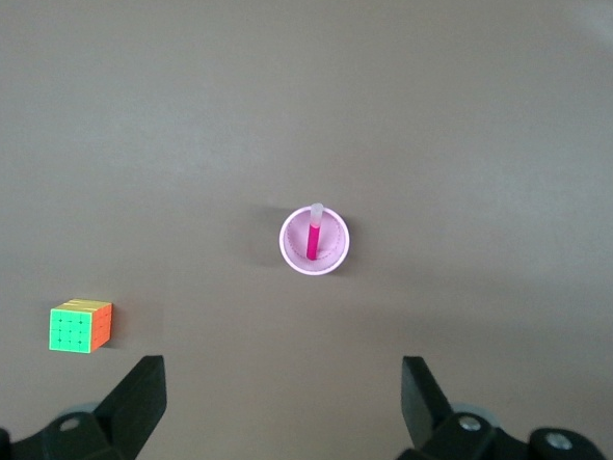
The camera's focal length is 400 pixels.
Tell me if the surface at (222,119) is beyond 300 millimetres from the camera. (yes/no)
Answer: Yes.
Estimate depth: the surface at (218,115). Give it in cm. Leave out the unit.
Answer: 60.3
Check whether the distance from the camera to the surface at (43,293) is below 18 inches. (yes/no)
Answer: No.
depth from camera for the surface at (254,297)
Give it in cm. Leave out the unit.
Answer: 62.6
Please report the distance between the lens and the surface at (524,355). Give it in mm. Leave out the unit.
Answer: 630
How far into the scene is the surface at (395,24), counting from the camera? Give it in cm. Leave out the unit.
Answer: 59.0
